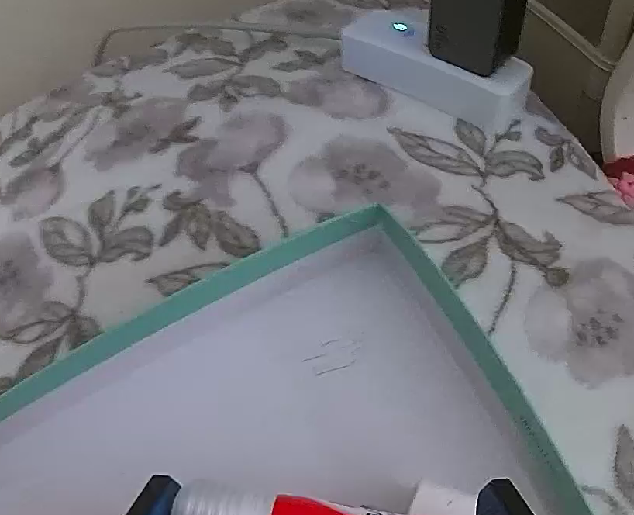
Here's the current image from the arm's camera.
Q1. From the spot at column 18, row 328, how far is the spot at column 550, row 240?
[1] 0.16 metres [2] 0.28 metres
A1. [2] 0.28 metres

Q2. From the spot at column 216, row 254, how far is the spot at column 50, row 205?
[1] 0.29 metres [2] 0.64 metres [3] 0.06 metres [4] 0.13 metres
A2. [4] 0.13 metres

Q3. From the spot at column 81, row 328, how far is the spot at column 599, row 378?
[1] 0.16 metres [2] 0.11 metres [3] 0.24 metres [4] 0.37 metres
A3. [3] 0.24 metres

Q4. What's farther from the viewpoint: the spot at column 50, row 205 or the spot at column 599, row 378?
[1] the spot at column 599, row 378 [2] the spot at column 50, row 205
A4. [2] the spot at column 50, row 205

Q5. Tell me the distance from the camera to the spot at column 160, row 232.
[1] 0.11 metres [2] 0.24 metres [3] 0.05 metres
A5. [2] 0.24 metres

